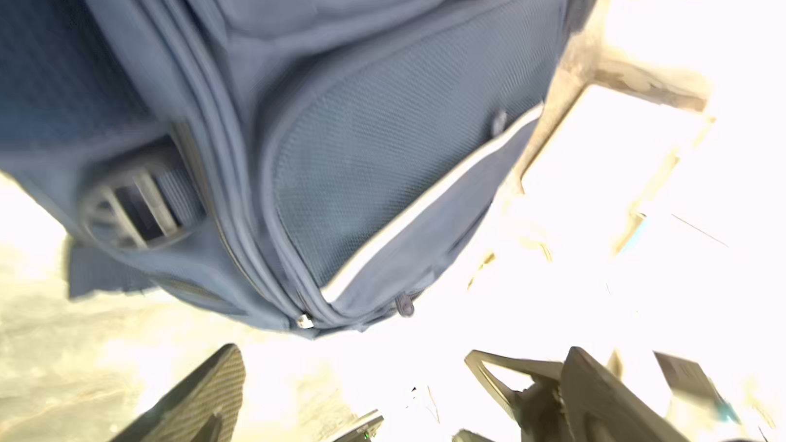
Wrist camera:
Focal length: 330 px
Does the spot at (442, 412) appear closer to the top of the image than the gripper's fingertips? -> no
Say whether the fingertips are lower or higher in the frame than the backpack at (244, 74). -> lower
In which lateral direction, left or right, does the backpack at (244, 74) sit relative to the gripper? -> left
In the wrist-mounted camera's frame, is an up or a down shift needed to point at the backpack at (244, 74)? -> up
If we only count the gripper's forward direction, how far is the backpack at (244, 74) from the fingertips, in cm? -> 3.1 cm
